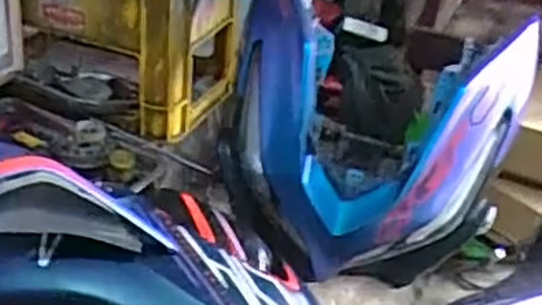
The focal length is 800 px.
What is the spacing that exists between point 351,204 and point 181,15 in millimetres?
366

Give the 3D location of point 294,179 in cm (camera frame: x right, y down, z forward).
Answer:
(3.5, 4.0, 119.6)

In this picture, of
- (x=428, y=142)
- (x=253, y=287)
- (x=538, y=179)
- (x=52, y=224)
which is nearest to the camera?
(x=52, y=224)

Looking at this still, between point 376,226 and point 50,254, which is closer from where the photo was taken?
point 50,254

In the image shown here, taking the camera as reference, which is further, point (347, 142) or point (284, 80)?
point (284, 80)

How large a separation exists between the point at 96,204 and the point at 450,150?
54.1 centimetres

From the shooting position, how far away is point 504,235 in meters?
1.29

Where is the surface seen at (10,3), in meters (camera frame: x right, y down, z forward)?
(-0.392, -0.224, 1.203)

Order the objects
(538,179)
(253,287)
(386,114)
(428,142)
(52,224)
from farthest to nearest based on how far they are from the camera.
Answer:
(386,114), (538,179), (428,142), (253,287), (52,224)

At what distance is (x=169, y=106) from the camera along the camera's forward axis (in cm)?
127.4

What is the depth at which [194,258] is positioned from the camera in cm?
90.7

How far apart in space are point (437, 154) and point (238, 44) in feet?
1.49

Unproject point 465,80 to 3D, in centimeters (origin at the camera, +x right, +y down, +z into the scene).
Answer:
(28.1, -10.4, 116.4)

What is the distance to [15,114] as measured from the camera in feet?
4.21

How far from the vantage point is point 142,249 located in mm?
880

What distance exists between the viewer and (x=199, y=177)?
1.30 meters

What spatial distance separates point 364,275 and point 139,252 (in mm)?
472

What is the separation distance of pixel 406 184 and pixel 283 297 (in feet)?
1.01

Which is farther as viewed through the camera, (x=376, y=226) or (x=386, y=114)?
(x=386, y=114)

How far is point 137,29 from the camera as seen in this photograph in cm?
117.9

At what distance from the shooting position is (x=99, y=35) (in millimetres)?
1219

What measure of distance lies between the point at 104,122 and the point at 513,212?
0.67 m

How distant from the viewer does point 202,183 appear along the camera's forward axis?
129.9cm
